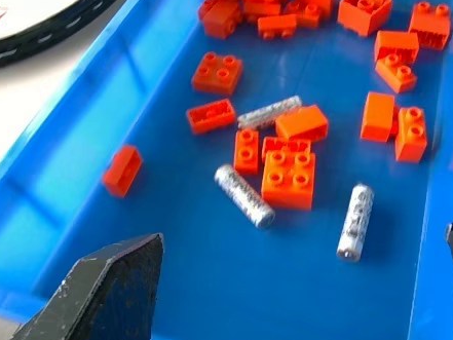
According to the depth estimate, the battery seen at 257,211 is 23.6 cm from the camera.
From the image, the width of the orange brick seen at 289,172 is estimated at 2.9 cm.
